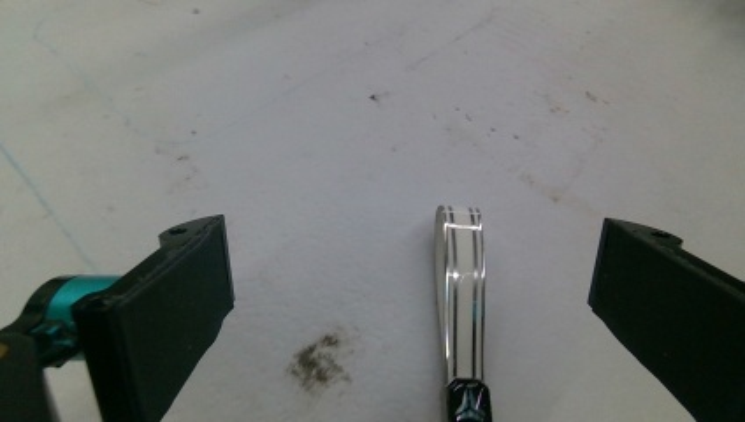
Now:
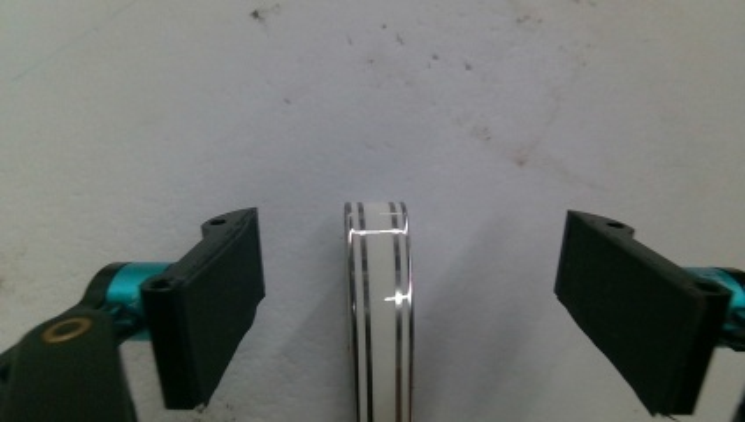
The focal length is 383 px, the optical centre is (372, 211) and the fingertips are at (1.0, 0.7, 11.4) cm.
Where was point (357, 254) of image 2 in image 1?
[450, 240]
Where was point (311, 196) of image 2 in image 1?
[410, 209]
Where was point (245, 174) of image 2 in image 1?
[365, 192]
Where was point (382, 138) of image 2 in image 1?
[457, 176]
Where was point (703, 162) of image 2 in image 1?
[696, 211]
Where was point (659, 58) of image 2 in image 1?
[658, 140]
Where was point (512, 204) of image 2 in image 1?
[550, 227]
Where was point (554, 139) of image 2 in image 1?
[580, 186]
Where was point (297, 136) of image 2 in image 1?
[400, 171]
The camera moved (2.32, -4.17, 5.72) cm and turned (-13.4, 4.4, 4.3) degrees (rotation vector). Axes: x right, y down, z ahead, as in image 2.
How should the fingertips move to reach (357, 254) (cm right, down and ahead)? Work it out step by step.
In image 1: (450, 240)
Lens distortion: small
With the camera's turn undone = (450, 240) rotated by (13.4, -4.4, -4.3) degrees = (419, 145)
Parallax in y = 145 - 254 = -109 px
Pixels from centre = 145 - 211 = -66 px
Depth = (focal length * move down - pixels from centre * move ahead) / parallax = (383 * (-4.17) - (-66) * 5.72) / (-109) = (-1597.11 - (-377.52)) / (-109) = -1219.59 / (-109) = 11.2 cm
Right of the camera = (x - centre x) * depth / focal length = (357 - 372) * 11.2 / 383 = -0.4 cm
Down from the camera = (y - centre y) * depth / focal length = (254 - 211) * 11.2 / 383 = 1.3 cm
From the fingertips = (right, down, depth) - fingertips = (-0.4, 1.3, 11.2) - (1.0, 0.7, 11.4) = (-1.4, 0.6, -0.2) cm
Between the fingers? yes
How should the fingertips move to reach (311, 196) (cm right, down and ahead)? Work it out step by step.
In image 1: (410, 209)
Lens distortion: small
With the camera's turn undone = (410, 209) rotated by (13.4, -4.4, -4.3) degrees = (377, 116)
Parallax in y = 116 - 196 = -80 px
Pixels from centre = 116 - 211 = -95 px
Depth = (focal length * move down - pixels from centre * move ahead) / parallax = (383 * (-4.17) - (-95) * 5.72) / (-80) = (-1597.11 - (-543.4)) / (-80) = -1053.71 / (-80) = 13.2 cm
Right of the camera = (x - centre x) * depth / focal length = (311 - 372) * 13.2 / 383 = -2.1 cm
Down from the camera = (y - centre y) * depth / focal length = (196 - 211) * 13.2 / 383 = -0.5 cm
From the fingertips = (right, down, depth) - fingertips = (-2.1, -0.5, 13.2) - (1.0, 0.7, 11.4) = (-3.1, -1.2, 1.8) cm
Between the fingers? no
